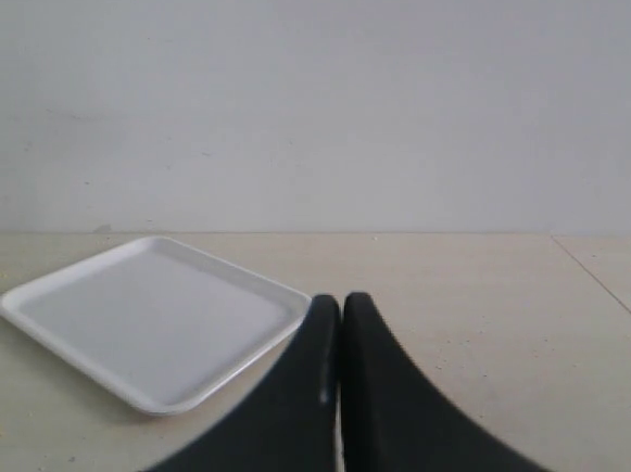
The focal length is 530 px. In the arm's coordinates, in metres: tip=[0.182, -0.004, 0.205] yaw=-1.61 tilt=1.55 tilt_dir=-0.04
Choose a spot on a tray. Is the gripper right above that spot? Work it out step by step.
Tray: at (153, 321)
Going straight down, the gripper lands: below the image
Offset right in the image ≈ -0.170 m
Offset up in the image ≈ 0.325 m
Image right, in the arm's axes = (cos(yaw), sin(yaw)) = (cos(-1.61), sin(-1.61)) = (-0.039, -0.999)
Image up, in the arm's axes = (-sin(yaw), cos(yaw)) = (0.999, -0.039)
Move = offset right × image right + offset up × image up = -0.170 × (-0.039, -0.999) + 0.325 × (0.999, -0.039) = (0.331, 0.157) m
Target = tip + move = (0.182, -0.004) + (0.331, 0.157) = (0.513, 0.153) m
Distance to move = √(0.331² + 0.157²) = 0.366 m
Lined up (within 0.02 m)? 0.366 ≥ 0.02, so no
